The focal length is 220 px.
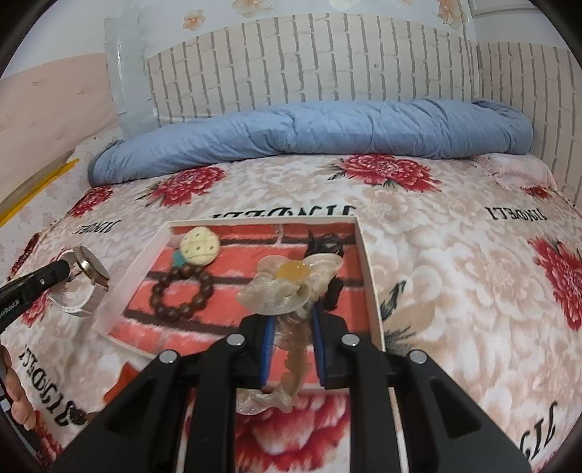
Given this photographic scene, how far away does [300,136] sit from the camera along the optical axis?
63.3 cm

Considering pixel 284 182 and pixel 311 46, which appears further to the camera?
pixel 311 46

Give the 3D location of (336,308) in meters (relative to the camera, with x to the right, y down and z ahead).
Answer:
(0.049, 0.077, 0.236)

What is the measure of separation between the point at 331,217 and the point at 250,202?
0.198 m

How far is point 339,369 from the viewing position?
0.215 feet

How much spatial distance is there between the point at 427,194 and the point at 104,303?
0.641m

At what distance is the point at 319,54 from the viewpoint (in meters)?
0.770

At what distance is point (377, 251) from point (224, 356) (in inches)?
11.08

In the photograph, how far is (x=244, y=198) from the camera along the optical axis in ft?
1.529

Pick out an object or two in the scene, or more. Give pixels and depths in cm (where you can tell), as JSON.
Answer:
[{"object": "watch", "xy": [91, 269]}, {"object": "brick-pattern wall", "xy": [309, 62], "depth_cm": 80.1}, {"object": "tray", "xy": [367, 273], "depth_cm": 24.2}, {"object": "cream pineapple-shaped clip", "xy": [200, 249], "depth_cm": 29.0}, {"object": "brown bead bracelet", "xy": [182, 295]}, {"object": "translucent flower hair clip", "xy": [291, 280], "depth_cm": 10.4}]

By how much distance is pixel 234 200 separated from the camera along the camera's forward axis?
467 mm

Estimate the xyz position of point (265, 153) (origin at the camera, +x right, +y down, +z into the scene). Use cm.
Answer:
(-8.3, -27.1, 67.7)

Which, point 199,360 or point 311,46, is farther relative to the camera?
point 311,46

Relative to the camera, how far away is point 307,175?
21.09 inches

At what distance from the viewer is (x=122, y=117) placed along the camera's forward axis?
2.913ft

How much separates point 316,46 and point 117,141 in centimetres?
113.9

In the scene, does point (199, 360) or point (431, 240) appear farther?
point (431, 240)

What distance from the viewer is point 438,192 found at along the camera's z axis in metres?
0.419
